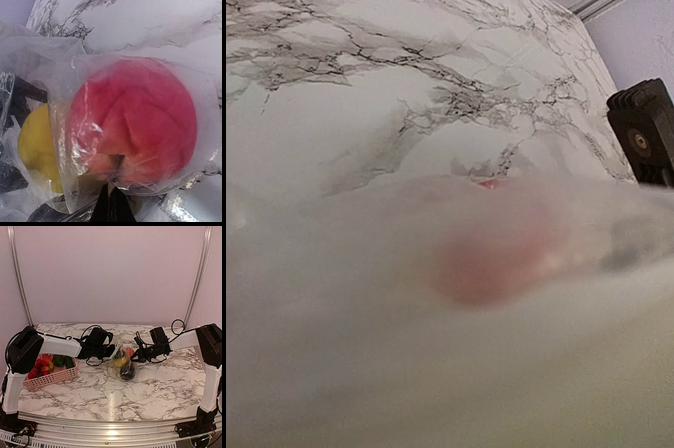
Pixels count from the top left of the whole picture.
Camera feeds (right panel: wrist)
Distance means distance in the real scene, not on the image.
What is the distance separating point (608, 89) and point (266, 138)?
48.4cm

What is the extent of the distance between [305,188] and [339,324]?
6.4cm

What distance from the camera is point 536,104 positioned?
10.73 inches

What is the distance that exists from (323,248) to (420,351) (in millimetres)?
61

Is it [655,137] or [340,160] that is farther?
[340,160]

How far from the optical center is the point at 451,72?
0.21 m

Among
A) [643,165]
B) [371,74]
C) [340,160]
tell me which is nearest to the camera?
[643,165]

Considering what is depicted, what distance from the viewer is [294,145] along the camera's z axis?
13.6 centimetres

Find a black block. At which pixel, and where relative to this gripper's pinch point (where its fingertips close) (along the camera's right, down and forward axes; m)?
(656, 140), offset (0.076, -0.089, 0.012)

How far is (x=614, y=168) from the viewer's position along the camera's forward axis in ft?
1.15

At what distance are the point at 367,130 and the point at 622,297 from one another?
0.523ft

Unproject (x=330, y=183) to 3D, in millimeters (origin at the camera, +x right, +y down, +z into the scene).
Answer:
(-58, -20, 143)

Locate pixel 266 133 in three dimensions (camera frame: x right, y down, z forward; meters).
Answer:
(-0.087, -0.043, 0.129)

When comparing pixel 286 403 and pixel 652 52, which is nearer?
pixel 286 403

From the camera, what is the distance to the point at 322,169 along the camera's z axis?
14.3 cm

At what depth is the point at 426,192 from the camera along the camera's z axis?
171 mm

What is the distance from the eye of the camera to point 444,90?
205mm

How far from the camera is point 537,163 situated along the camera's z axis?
0.808ft
